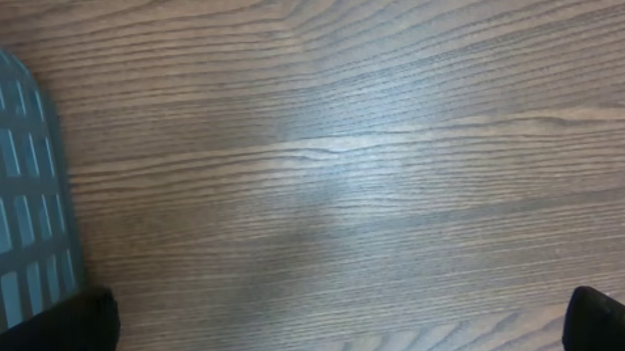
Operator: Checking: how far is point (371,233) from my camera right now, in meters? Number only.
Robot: 0.338
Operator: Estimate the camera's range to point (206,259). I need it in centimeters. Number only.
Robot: 33.1
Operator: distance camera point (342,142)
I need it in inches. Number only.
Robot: 13.2
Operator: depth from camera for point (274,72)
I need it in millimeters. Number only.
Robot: 331
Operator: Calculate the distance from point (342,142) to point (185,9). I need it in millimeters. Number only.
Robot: 158
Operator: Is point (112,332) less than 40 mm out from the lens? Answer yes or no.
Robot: no
